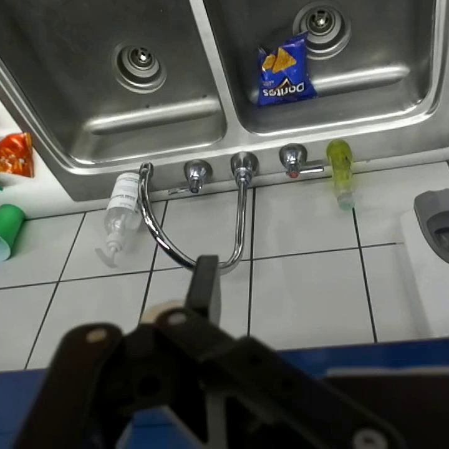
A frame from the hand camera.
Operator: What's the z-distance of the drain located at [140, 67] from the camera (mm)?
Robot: 912 mm
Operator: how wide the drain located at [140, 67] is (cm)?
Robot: 10.0 cm
